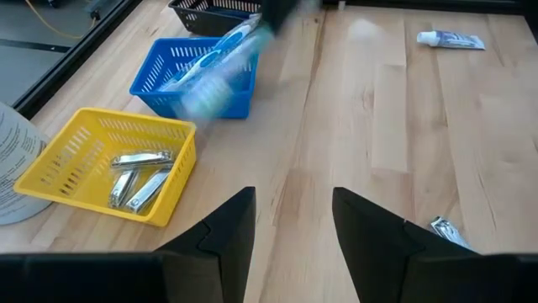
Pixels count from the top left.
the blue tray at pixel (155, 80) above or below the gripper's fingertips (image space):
above
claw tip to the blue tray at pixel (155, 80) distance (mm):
343
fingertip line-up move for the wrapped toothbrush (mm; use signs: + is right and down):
(-86, -46)
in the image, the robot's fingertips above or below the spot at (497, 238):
above
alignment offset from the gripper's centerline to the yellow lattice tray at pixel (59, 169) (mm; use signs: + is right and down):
(-246, 63)
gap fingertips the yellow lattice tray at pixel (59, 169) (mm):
310
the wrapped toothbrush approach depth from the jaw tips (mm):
280
